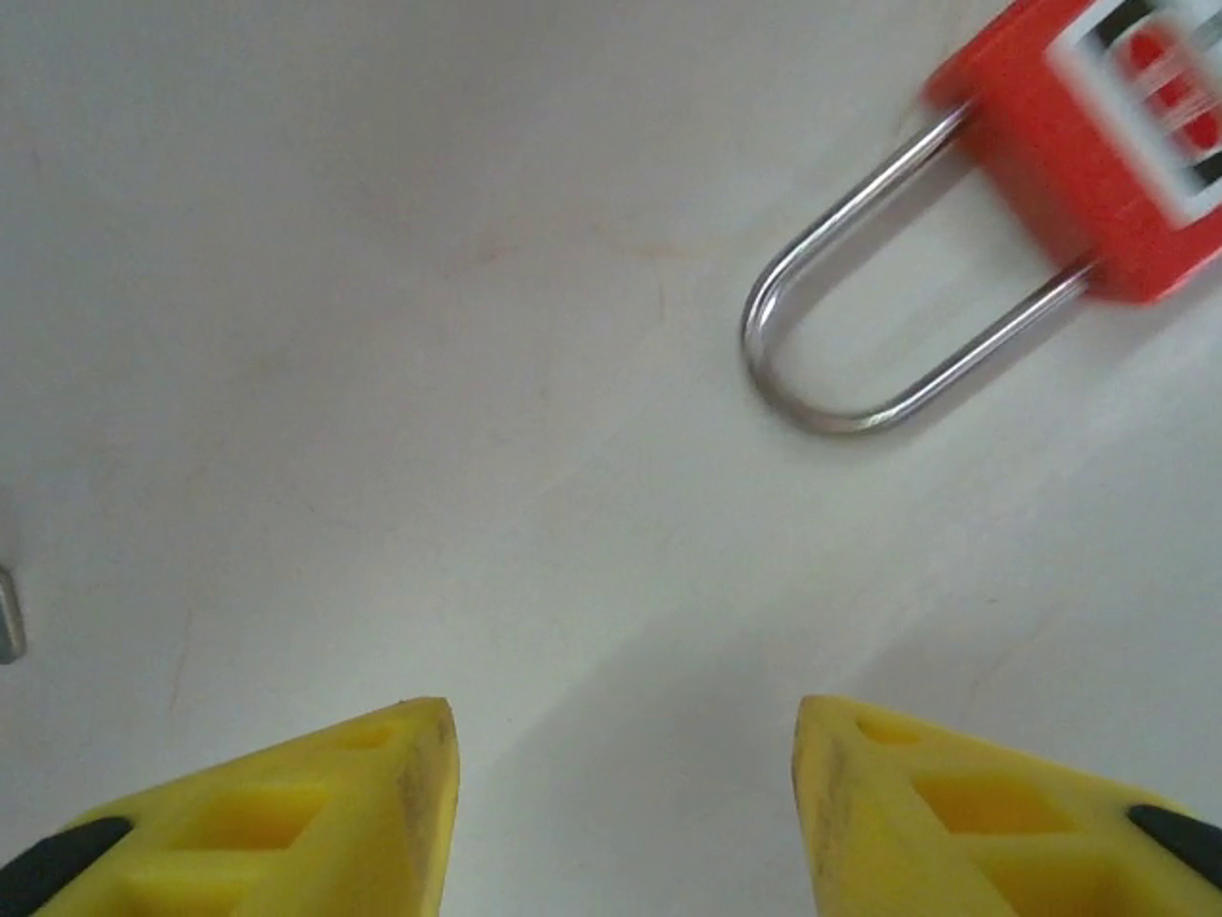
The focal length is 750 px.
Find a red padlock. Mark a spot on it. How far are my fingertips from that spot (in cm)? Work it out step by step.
Where the fingertips would meet: at (624, 737), depth ≈ 9.4 cm
Red padlock: at (1083, 104), depth ≈ 8.7 cm
Forward = object depth - fingertip depth = 8.7 - 9.4 = -0.7 cm
Right of the fingertips ≈ 5.3 cm
Down from the fingertips ≈ -7.6 cm
Total distance = √(forward² + right² + down²) = √((-0.7)² + 5.3² + (-7.6)²) = 9.3 cm
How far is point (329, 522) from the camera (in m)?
0.14
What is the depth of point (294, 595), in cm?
14.0
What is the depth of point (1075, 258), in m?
0.11
